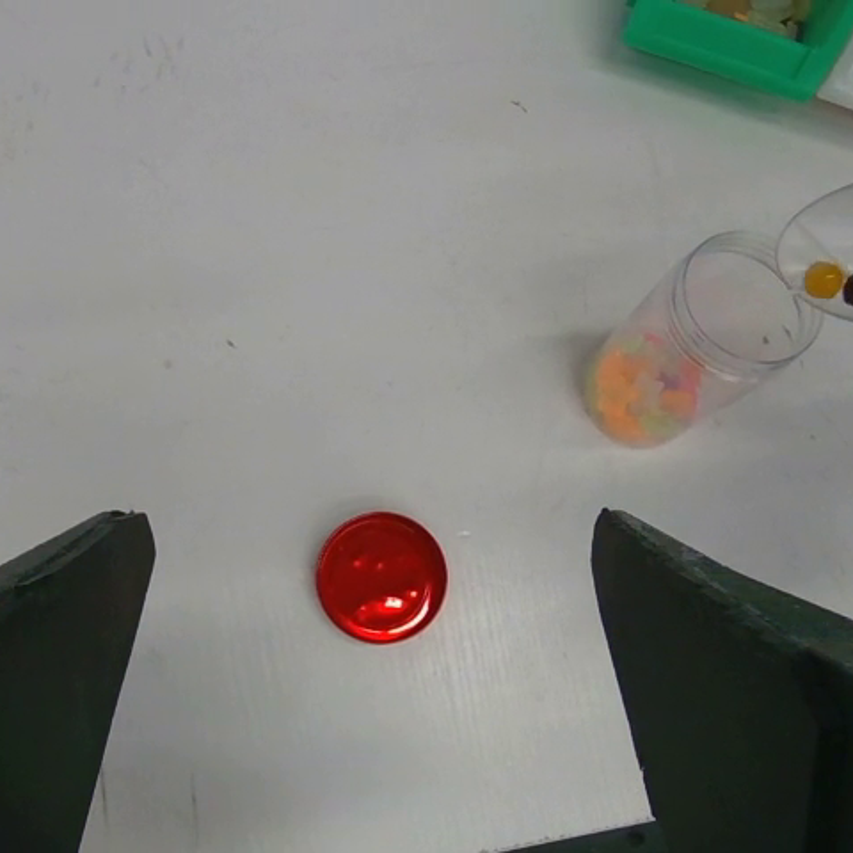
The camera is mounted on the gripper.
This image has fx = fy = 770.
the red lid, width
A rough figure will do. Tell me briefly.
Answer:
65 mm or so.
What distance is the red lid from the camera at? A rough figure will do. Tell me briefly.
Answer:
Estimated at 385 mm.
